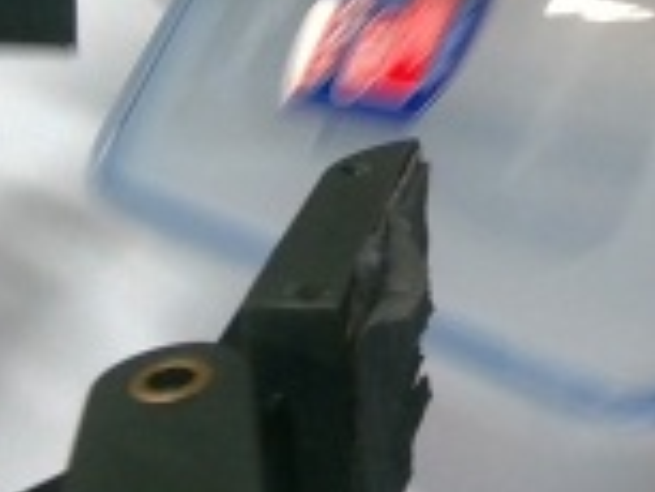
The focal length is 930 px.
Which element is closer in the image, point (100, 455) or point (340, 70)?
point (100, 455)

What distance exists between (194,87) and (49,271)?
0.451 ft

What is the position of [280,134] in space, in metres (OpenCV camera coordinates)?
(-0.010, -0.027, 0.228)

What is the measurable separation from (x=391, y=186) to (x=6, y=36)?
24.0cm

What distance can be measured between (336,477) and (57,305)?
286mm

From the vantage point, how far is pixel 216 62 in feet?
0.829

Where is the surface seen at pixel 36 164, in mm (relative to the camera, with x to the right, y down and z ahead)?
(-116, -35, 421)

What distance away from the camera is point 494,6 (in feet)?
0.666

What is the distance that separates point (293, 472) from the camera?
0.079 meters

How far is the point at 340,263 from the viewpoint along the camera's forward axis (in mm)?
79

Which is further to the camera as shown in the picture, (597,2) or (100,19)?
(100,19)

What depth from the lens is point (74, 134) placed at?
0.422 m

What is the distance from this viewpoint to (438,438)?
231 mm

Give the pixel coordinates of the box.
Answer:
(545, 53)

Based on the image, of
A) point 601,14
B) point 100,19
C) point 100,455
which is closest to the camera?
point 100,455

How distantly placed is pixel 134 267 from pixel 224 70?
0.112 m

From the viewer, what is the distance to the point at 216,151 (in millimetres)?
239

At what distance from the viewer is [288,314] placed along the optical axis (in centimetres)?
7.5
